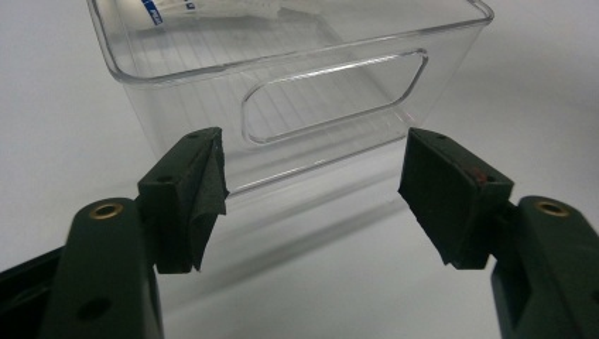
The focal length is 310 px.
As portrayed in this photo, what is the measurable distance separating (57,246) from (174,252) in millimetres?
93

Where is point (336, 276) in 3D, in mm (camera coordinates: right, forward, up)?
(17, 142, -49)

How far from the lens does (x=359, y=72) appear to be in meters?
0.23

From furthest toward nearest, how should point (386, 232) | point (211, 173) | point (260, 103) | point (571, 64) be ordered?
1. point (571, 64)
2. point (260, 103)
3. point (386, 232)
4. point (211, 173)

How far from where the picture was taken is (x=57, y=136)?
0.17 meters

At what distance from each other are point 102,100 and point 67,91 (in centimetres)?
2.3

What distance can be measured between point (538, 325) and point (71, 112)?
0.726 feet

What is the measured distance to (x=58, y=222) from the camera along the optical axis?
13.9 cm

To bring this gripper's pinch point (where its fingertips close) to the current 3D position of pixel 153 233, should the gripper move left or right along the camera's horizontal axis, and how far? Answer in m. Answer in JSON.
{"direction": "left", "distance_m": 0.041}

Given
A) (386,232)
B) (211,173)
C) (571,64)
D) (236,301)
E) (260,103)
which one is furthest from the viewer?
(571,64)

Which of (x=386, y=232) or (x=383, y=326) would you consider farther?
(x=386, y=232)

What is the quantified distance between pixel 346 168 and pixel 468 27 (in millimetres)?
89

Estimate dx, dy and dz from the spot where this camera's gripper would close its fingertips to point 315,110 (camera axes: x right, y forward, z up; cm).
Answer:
(0.6, 9.1, 3.4)

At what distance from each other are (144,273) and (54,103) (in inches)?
6.90

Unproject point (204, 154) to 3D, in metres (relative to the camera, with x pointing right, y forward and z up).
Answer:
(-0.028, 0.088, 0.004)

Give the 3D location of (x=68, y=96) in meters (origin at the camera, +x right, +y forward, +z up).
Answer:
(-0.138, 0.181, 0.044)

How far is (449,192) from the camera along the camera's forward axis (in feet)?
0.28

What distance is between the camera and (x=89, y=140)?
16.6 cm

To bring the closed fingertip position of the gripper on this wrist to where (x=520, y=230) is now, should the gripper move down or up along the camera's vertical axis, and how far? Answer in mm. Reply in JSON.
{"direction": "down", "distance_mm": 19}

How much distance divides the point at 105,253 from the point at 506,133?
0.24 metres

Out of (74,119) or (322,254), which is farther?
(74,119)

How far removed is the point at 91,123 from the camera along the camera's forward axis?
0.566 ft

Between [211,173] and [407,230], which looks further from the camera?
[407,230]

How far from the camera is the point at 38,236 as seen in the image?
134 mm

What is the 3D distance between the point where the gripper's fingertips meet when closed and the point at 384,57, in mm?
53

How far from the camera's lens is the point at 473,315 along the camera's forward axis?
5.53 inches

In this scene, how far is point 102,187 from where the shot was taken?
151 mm
